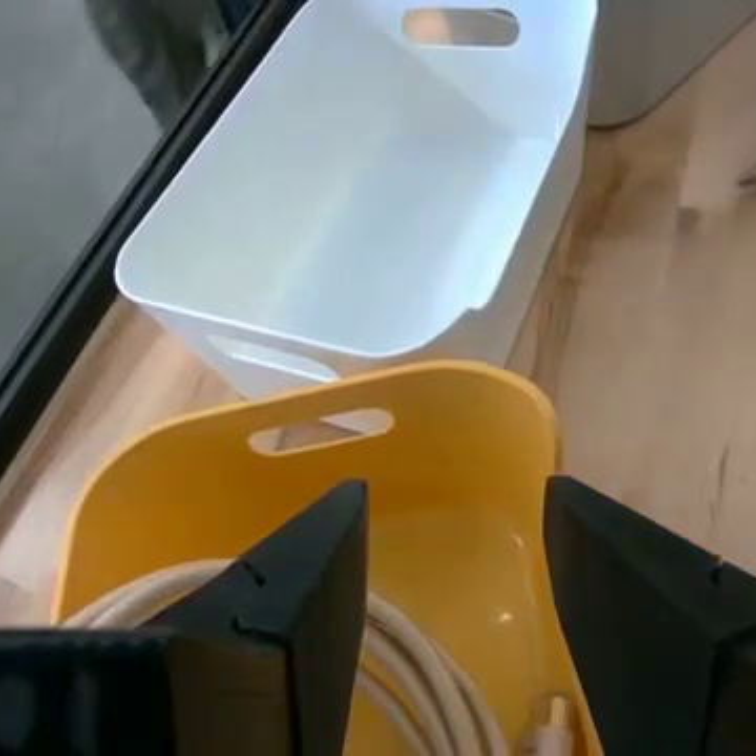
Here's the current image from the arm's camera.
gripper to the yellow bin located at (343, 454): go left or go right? left
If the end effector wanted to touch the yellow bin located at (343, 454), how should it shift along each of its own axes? left 2.7 cm, down 4.5 cm and forward 11.2 cm
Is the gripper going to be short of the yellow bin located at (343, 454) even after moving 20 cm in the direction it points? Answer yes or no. no
